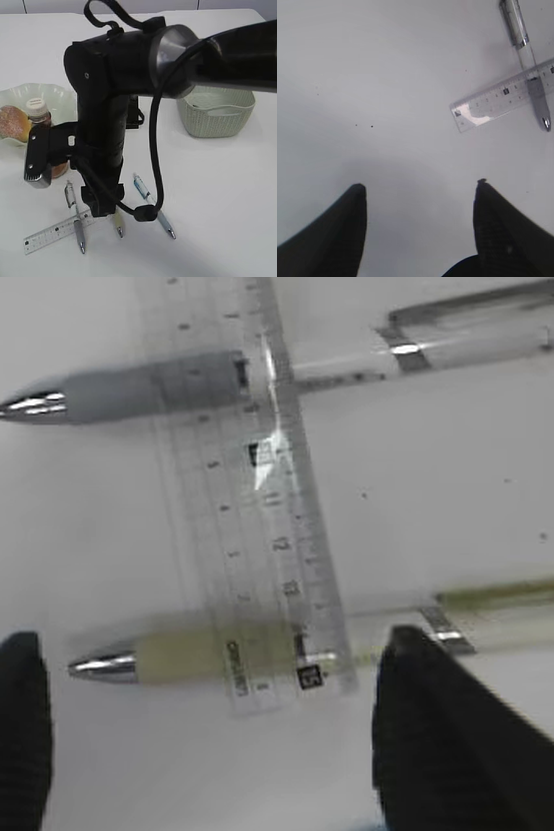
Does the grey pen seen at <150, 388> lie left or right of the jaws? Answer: left
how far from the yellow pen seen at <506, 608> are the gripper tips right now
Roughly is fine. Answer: 10 centimetres
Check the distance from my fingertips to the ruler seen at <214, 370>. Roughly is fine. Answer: 7 centimetres
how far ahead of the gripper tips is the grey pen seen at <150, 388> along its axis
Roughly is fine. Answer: 7 centimetres
